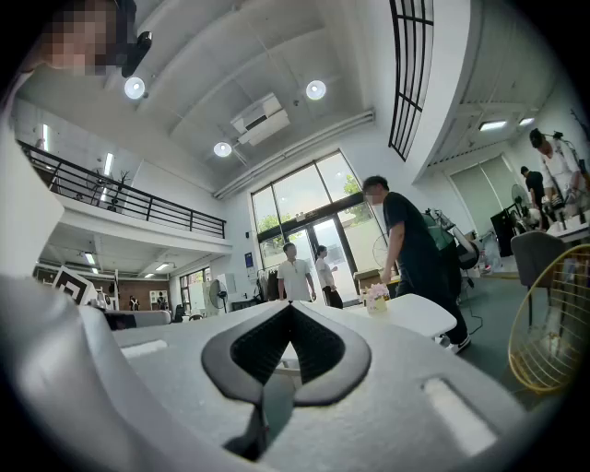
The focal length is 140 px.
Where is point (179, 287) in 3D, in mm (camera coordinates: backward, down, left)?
(-6264, 3049, 6247)

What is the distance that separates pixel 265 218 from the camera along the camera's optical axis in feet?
15.61

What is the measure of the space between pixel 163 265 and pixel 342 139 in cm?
734.1

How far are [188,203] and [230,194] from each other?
1.77 m

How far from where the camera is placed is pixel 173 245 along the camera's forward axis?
297.0 centimetres

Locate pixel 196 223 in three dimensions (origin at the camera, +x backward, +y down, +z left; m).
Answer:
(-4.015, -0.290, 3.058)

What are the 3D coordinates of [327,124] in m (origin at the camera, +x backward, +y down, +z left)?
(-3.788, -3.481, -1.171)

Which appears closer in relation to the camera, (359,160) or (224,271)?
(359,160)

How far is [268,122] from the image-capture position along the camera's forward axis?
10.896 ft

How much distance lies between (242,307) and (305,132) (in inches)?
236.11

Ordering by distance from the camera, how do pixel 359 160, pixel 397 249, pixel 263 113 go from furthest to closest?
pixel 359 160 > pixel 263 113 > pixel 397 249

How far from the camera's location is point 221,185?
17.585 ft

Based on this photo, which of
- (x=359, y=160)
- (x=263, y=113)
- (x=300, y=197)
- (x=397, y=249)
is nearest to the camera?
(x=397, y=249)

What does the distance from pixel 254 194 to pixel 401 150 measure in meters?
4.97

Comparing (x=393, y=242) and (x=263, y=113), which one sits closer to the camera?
(x=393, y=242)

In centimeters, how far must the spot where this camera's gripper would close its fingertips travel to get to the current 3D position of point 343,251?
365.5

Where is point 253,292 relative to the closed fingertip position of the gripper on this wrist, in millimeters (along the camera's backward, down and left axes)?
(-3849, 1766, 1125)

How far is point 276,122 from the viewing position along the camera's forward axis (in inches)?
132.94

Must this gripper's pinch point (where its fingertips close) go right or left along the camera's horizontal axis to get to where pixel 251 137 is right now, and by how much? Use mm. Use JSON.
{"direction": "left", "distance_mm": 1203}

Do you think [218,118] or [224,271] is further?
[224,271]

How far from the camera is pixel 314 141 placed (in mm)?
3863

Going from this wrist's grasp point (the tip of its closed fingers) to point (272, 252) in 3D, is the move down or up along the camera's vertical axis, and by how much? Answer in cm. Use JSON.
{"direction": "down", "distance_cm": 57.1}

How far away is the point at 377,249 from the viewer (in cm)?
310.1

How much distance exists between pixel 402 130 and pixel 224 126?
16.431ft

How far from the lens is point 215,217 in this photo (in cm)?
479.0

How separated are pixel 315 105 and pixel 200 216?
5.23m

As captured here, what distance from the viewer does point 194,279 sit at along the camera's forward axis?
5.87 meters
